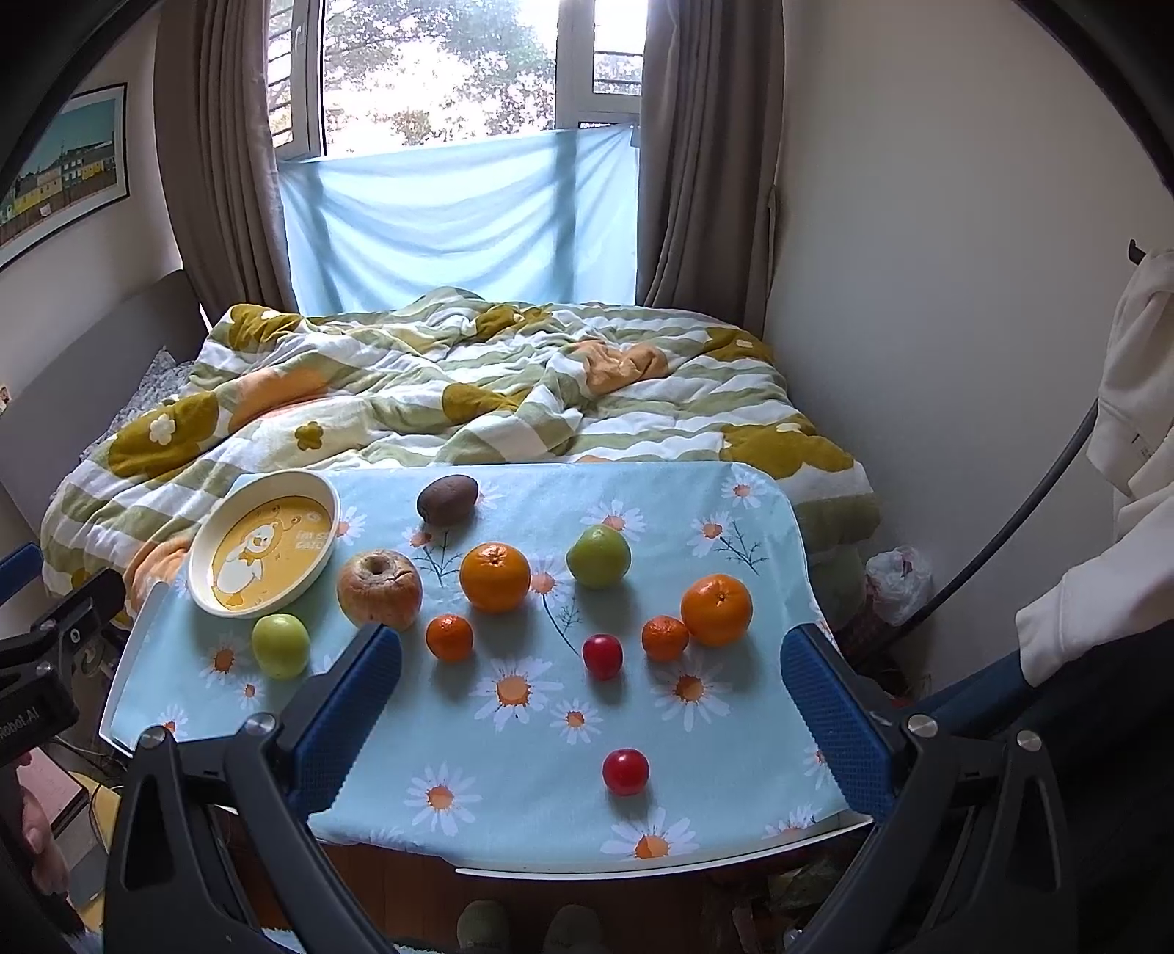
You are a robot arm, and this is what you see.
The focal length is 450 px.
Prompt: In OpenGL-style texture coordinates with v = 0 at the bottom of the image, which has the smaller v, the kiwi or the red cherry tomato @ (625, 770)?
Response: The red cherry tomato

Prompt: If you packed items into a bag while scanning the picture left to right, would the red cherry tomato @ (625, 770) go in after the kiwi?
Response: Yes

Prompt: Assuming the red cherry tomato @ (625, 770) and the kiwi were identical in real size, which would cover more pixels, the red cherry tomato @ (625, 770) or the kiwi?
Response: The red cherry tomato

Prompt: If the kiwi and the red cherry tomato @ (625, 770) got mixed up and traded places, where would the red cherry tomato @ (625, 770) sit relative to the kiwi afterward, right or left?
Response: Left

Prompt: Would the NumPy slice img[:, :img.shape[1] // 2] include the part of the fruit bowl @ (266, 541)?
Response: Yes

